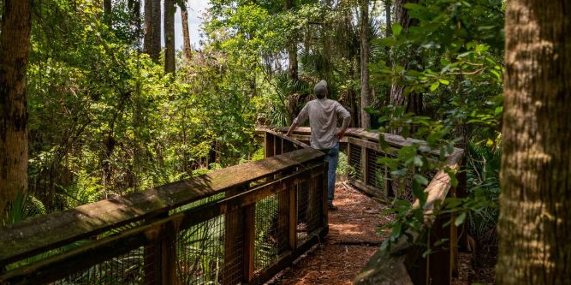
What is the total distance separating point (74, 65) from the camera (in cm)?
955

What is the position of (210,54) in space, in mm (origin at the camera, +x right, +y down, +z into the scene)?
(-2669, -3129, 19387)

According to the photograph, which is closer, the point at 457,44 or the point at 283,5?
the point at 457,44

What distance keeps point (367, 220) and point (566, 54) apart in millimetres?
6922

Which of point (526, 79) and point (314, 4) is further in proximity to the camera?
point (314, 4)

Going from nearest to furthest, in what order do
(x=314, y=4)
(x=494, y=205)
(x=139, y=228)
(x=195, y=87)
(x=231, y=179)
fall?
(x=494, y=205) → (x=139, y=228) → (x=231, y=179) → (x=195, y=87) → (x=314, y=4)

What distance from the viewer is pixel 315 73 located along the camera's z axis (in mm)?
20581

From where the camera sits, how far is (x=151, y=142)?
34.6 ft

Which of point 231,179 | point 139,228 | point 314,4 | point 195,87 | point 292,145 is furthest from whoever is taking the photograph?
point 314,4

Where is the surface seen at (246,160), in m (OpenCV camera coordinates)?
(-1.07, 0.50, 15.23)

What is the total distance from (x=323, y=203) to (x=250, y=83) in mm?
14035

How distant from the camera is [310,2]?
991 inches

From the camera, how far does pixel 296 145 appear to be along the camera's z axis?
9.16 metres

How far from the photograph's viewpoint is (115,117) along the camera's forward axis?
861cm

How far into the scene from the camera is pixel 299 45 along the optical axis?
20.5 m

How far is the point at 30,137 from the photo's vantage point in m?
9.28

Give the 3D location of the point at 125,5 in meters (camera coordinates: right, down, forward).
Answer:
(-8.36, -7.17, 28.70)

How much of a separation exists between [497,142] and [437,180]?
3.96m

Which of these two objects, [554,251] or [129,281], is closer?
[554,251]

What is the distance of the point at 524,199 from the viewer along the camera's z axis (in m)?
1.52

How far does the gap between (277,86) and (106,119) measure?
42.1 ft

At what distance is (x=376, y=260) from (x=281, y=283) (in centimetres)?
354

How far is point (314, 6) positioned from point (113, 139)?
12436mm
